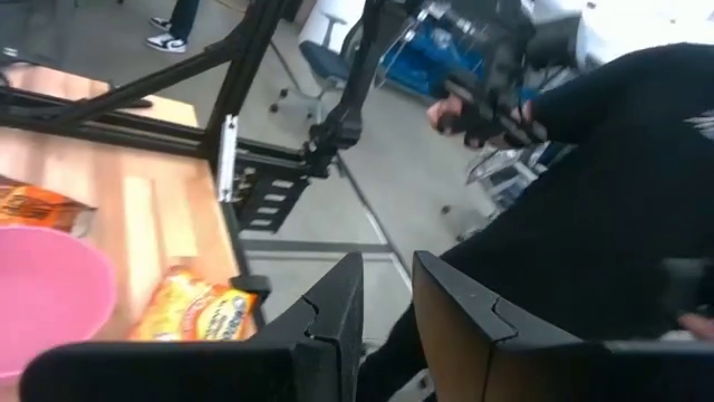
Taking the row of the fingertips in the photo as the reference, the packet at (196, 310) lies below it.
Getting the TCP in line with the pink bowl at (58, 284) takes 13 in to the left and 6 in down.
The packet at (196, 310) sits 15 in from the gripper's fingertips.
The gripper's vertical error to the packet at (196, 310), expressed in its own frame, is 8 in down.
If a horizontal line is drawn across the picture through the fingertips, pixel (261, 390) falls below it.
